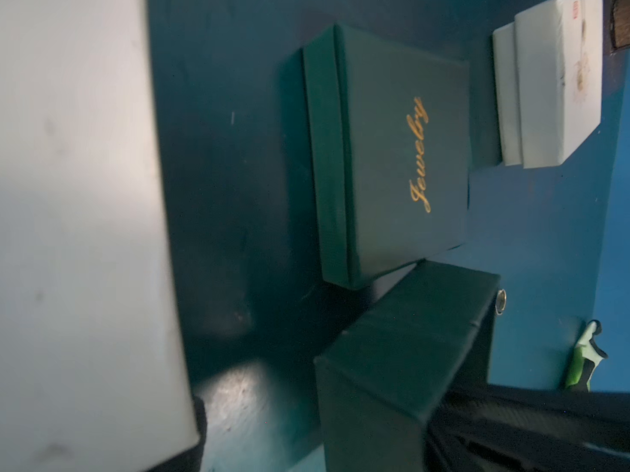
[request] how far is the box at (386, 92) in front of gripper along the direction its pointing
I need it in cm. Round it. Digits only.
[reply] 4
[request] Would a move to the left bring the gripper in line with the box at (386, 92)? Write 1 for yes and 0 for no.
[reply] 0
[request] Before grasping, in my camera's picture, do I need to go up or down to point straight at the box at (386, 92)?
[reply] up
